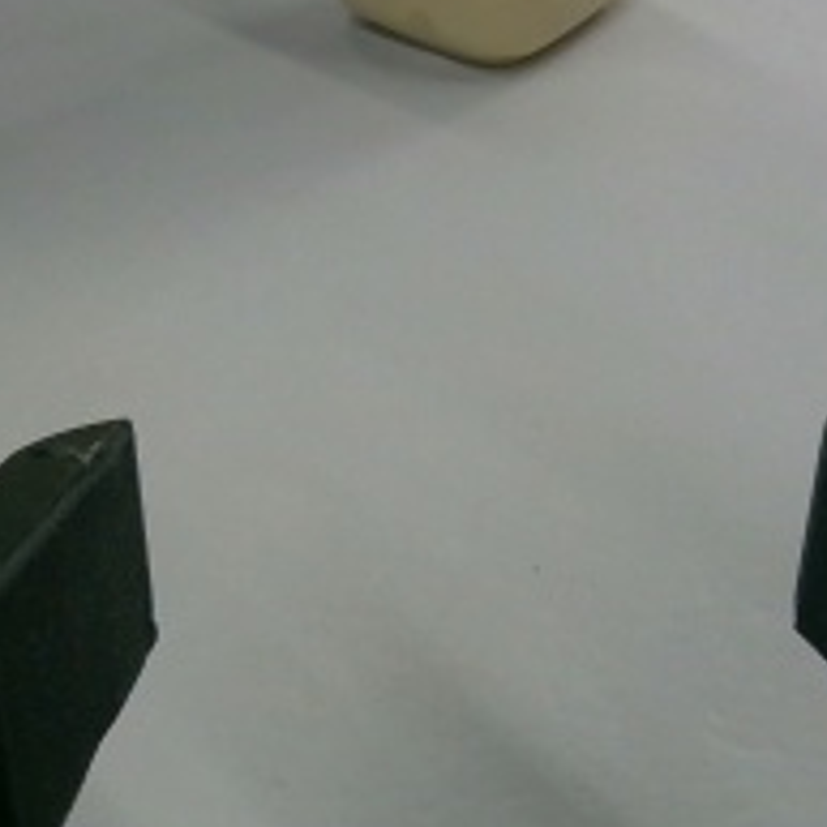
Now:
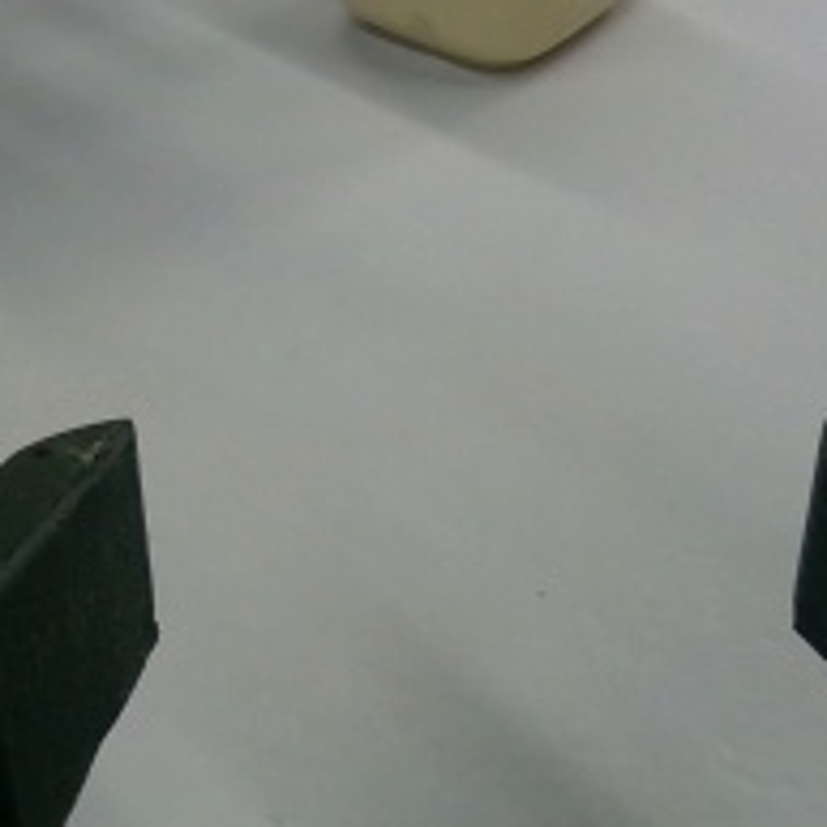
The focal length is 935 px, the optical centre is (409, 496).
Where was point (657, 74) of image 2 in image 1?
[652, 72]
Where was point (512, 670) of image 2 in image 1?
[504, 653]
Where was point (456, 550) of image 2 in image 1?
[450, 536]
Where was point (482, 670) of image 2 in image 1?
[475, 653]
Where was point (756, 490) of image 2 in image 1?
[746, 479]
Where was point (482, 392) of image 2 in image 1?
[477, 382]
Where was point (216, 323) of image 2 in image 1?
[215, 314]
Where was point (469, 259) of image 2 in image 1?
[465, 252]
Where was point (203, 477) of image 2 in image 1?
[202, 465]
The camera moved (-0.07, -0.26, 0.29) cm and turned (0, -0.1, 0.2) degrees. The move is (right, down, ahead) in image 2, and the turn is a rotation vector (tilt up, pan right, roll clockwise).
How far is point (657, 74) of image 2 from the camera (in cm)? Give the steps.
Match in image 1: (652, 72)
Lens distortion: small
With the camera's turn undone = (652, 72) rotated by (0, 0.1, -0.2) degrees = (652, 71)
Shift in x = 652 - 657 = -5 px, too small to triangulate
Depth by eye ≈ 27.8 cm
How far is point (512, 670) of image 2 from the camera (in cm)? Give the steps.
Match in image 1: (504, 653)
Lens distortion: small
With the camera's turn undone = (504, 653) rotated by (0, 0.1, -0.2) degrees = (506, 653)
Shift in y = 653 - 670 = -17 px
Pixels from centre = 653 - 496 = 157 px
Depth = (focal length · move down - pixels from centre · move ahead) / shift = (935 · (-0.26) - 157 · 0.29) / (-17) = (-243.1 - 45.53) / (-17) = -288.63 / (-17) = 17.0 cm
